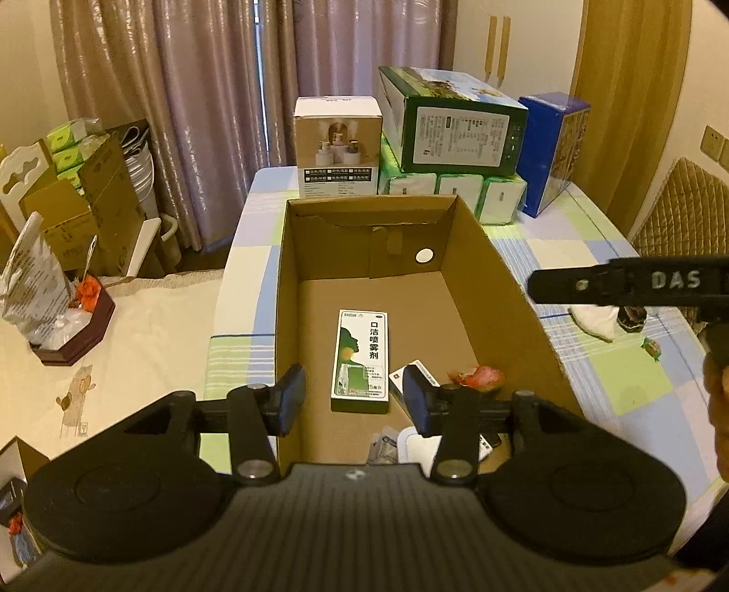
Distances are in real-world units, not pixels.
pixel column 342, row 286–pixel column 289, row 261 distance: 111 mm
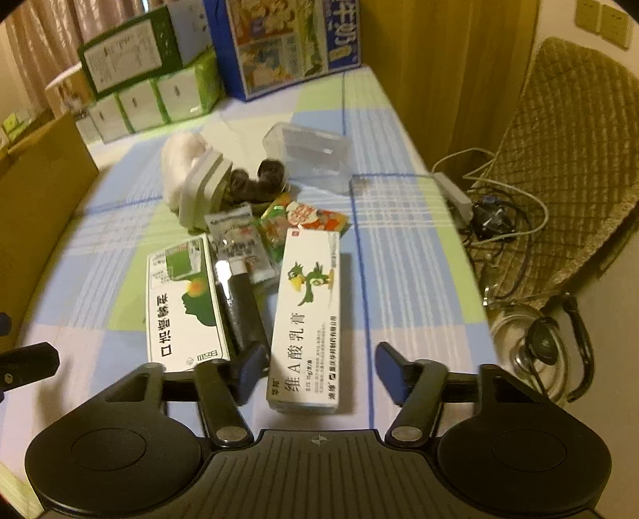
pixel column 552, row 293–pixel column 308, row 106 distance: 602 mm
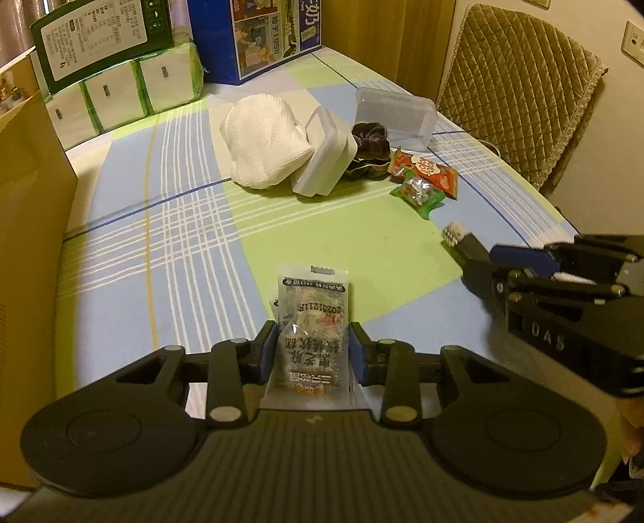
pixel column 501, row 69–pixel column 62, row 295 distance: 938 mm
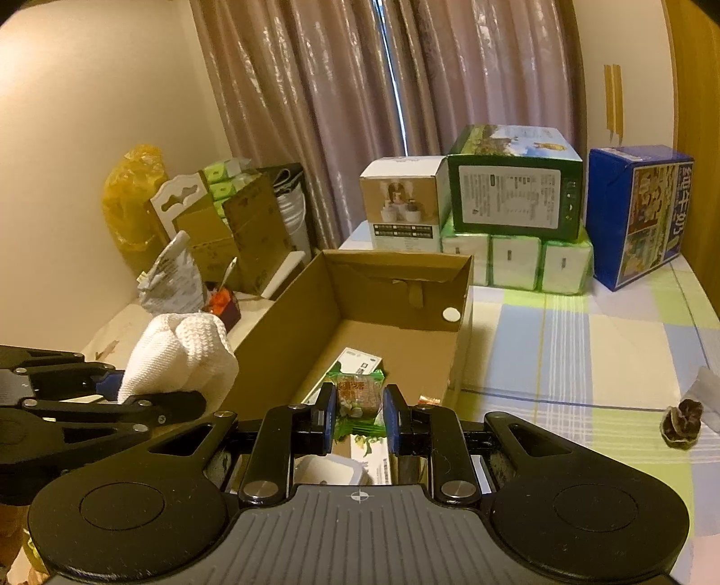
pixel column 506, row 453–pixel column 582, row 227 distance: 564 mm
